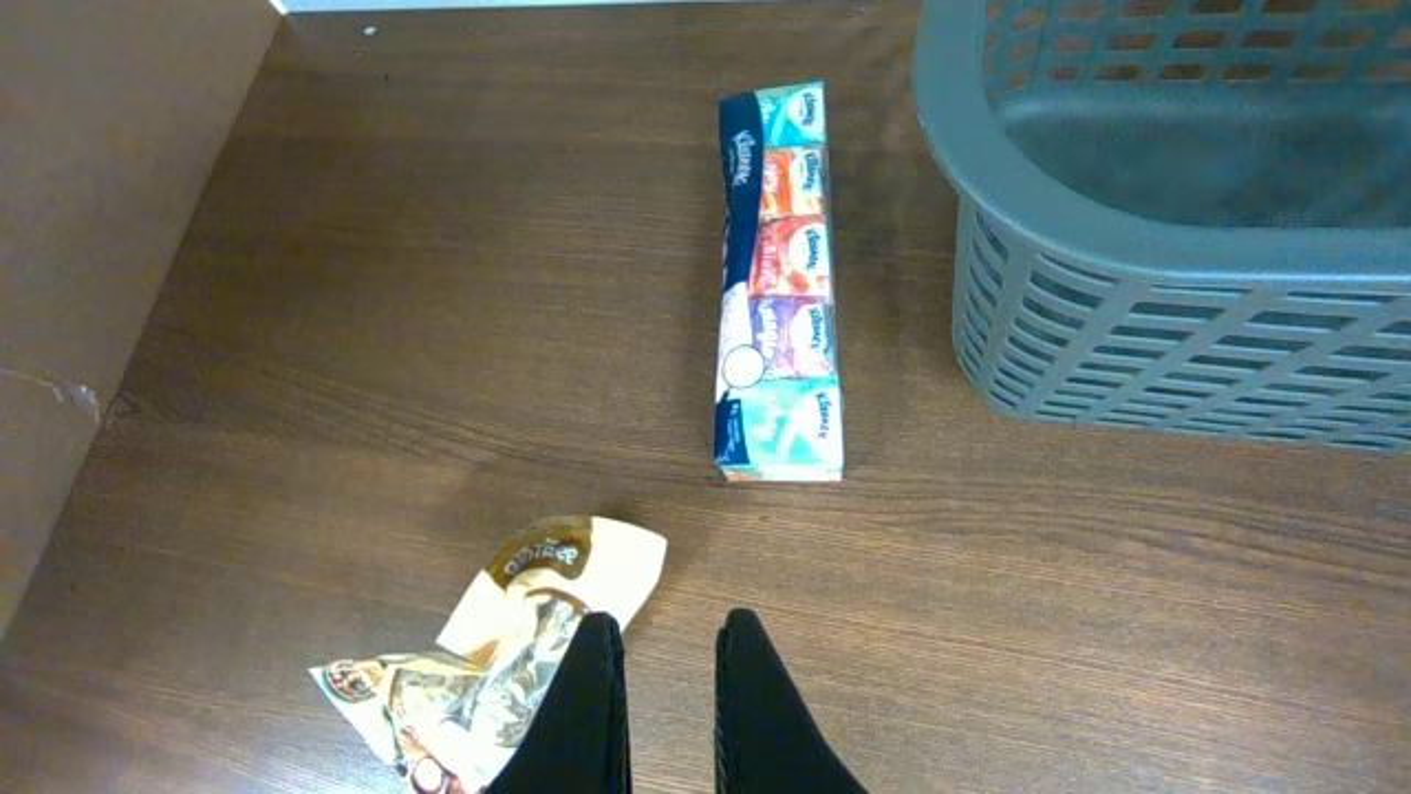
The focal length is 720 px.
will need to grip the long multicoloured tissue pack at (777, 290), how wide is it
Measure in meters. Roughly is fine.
0.07 m.
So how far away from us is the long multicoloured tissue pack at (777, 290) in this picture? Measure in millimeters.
442 mm.
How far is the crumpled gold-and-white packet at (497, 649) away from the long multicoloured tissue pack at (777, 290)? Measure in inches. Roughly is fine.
11 in.
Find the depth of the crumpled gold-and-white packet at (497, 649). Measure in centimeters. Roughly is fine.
41 cm.
